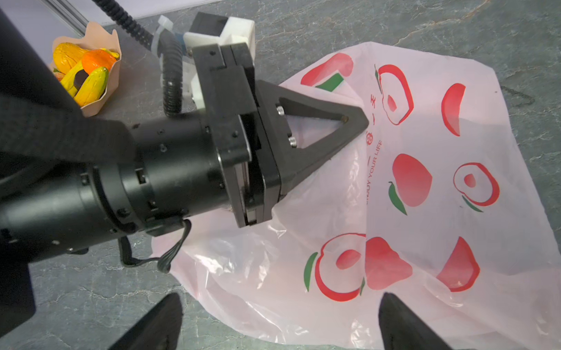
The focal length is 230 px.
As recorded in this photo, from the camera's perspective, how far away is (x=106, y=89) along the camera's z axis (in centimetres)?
47.8

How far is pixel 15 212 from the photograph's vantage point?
10.0 cm

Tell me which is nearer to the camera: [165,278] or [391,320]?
[391,320]

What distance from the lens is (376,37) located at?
40.6 cm

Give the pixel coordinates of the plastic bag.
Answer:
(417, 222)

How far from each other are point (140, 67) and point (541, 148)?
725 millimetres

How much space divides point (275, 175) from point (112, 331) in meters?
0.390

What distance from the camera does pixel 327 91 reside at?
18.3cm

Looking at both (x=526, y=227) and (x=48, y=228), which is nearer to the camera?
(x=48, y=228)

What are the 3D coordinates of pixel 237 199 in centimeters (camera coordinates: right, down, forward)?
(-2.1, 1.1, 11.5)

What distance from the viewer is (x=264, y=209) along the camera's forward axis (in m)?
0.132

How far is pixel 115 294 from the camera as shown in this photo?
1.155 feet

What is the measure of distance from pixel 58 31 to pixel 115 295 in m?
0.636

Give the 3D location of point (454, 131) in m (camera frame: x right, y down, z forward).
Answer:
(0.232, -0.054, 0.316)

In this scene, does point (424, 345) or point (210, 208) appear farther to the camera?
point (210, 208)

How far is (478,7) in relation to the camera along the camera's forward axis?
1.244 ft

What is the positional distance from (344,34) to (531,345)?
45.3cm

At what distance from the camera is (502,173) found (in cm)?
28.9
